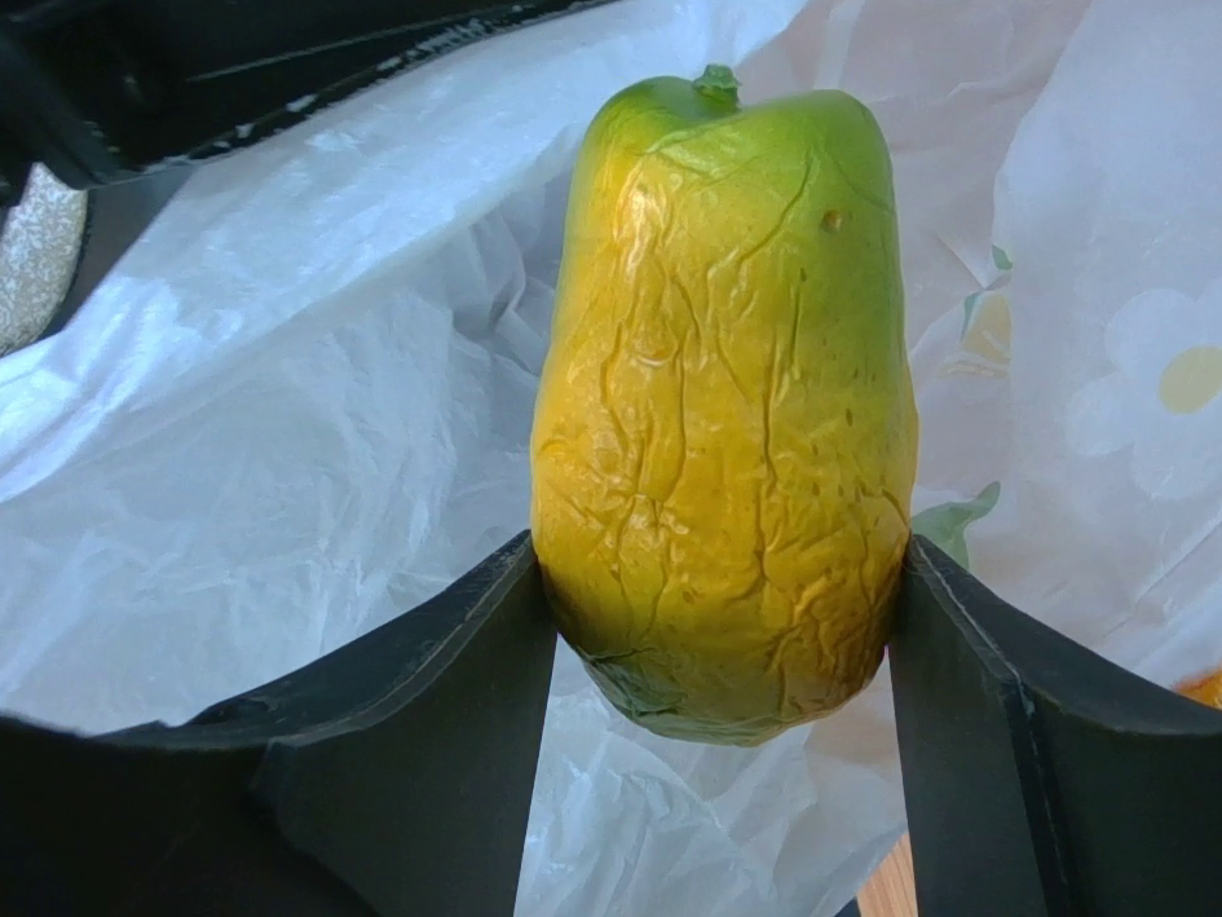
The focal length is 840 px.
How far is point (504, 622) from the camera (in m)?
0.108
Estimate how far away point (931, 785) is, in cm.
10.3
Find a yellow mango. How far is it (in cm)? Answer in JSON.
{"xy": [724, 420], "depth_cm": 10.6}
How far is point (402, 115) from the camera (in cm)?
12.6
